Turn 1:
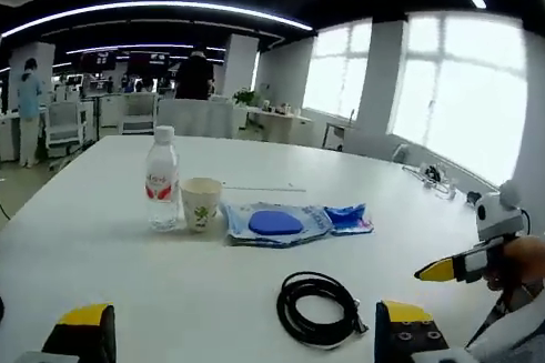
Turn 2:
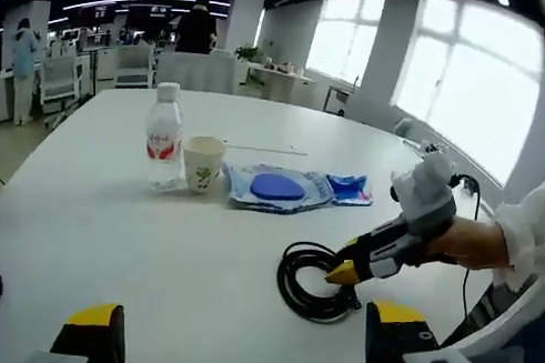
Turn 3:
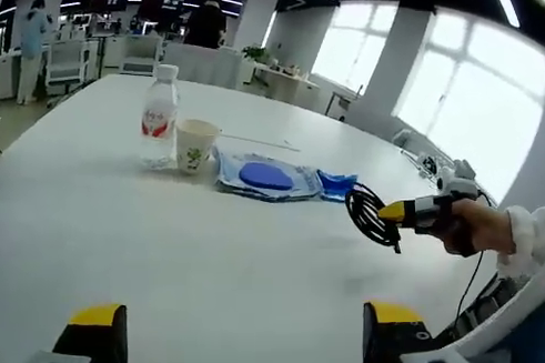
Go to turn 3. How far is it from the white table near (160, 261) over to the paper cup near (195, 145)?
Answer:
I get 0.192 metres.
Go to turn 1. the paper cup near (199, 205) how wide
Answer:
It's about 0.059 metres across.
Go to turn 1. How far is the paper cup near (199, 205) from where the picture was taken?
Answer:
Approximately 0.372 metres.
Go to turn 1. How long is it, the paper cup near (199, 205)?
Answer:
I'd put the paper cup near (199, 205) at 0.096 metres.
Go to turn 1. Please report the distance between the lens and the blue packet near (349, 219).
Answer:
Roughly 0.503 metres.
